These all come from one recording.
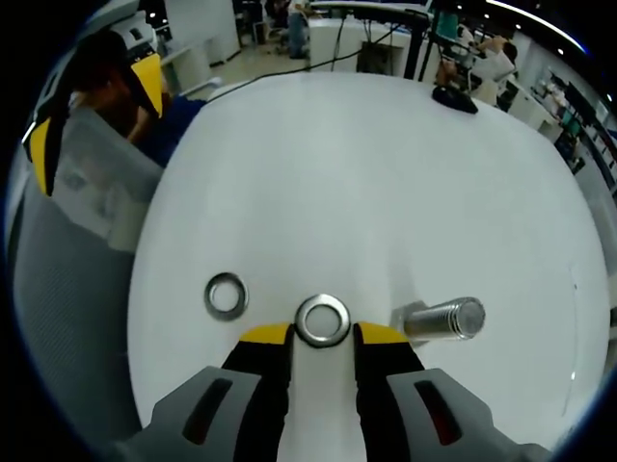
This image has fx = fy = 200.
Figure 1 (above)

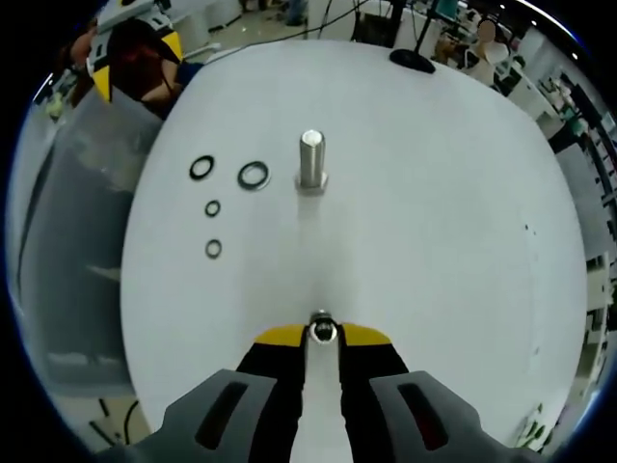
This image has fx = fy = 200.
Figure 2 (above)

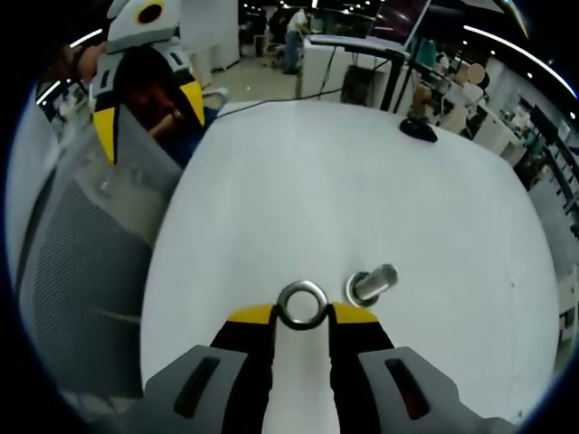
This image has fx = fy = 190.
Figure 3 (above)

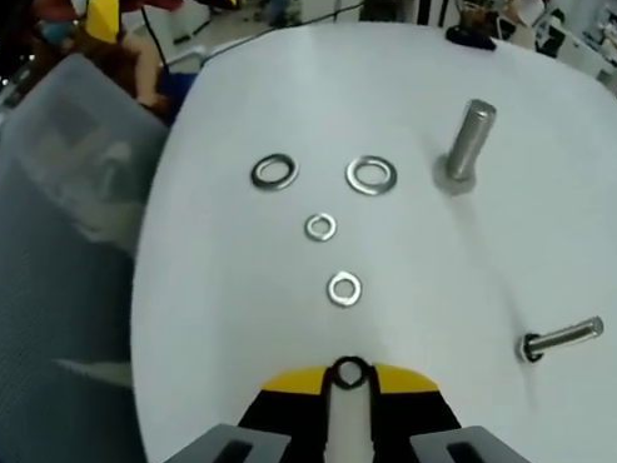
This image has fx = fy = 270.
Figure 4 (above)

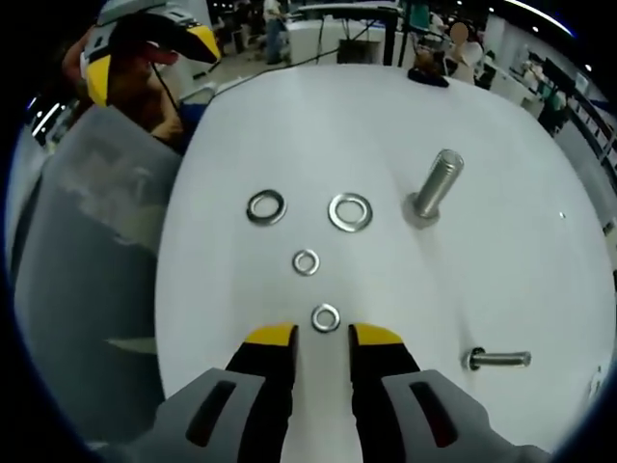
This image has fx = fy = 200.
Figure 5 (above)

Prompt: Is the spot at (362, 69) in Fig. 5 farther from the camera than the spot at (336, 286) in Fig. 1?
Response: Yes

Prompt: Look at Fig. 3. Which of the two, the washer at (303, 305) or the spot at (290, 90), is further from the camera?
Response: spot at (290, 90)

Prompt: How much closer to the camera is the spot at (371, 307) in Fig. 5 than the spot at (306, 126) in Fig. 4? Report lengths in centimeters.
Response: 9.0

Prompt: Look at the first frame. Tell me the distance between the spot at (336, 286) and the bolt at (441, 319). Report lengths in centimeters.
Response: 7.4

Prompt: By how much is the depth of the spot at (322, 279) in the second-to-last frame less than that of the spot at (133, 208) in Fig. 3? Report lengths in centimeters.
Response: 4.5

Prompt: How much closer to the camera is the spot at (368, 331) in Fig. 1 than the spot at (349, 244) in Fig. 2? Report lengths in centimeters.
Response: 9.1

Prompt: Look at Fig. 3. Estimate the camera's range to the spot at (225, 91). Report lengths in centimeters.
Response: 75.1

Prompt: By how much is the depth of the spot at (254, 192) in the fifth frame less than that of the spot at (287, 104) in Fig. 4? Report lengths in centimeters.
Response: 6.2

